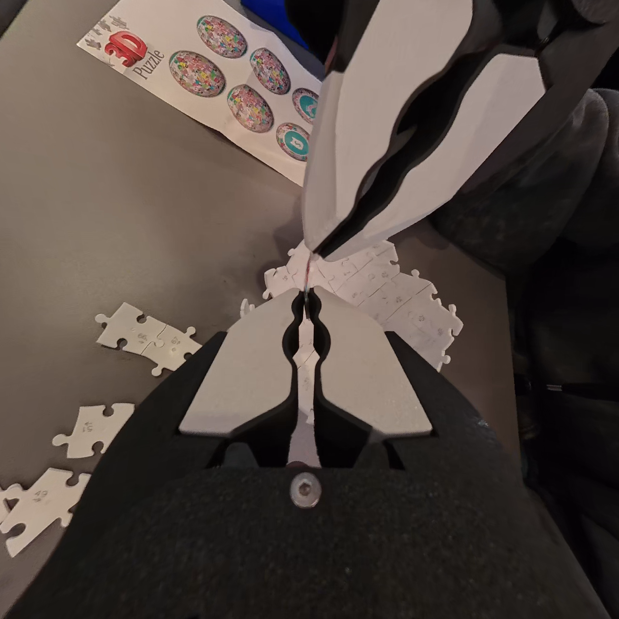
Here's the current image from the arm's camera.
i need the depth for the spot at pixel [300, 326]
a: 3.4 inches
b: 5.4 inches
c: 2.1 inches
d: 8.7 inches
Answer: d
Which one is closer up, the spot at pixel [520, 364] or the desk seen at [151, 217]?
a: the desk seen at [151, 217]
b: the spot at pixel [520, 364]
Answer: a
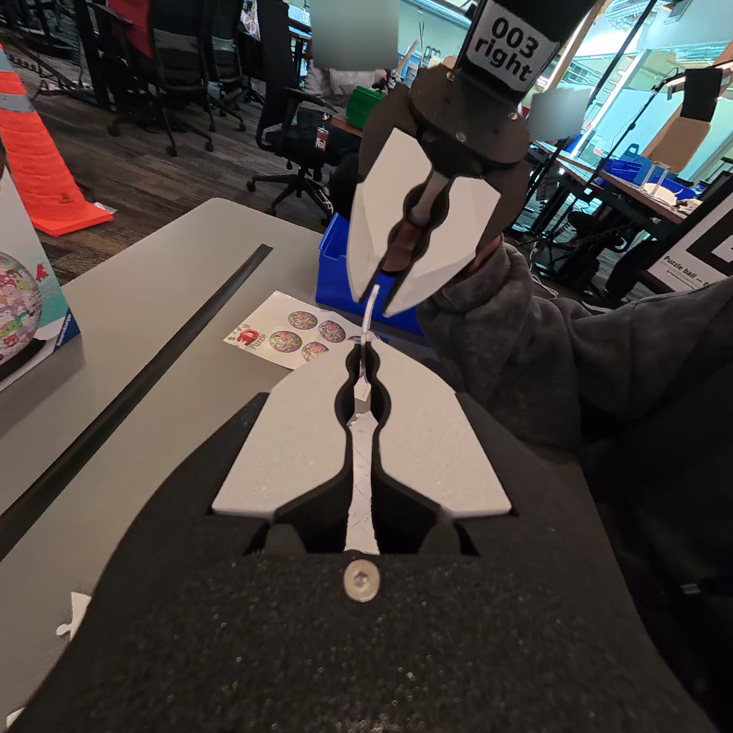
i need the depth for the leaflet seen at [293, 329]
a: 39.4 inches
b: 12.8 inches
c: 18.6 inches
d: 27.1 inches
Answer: c
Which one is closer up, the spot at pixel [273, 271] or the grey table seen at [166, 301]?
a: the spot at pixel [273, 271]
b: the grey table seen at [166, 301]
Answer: b
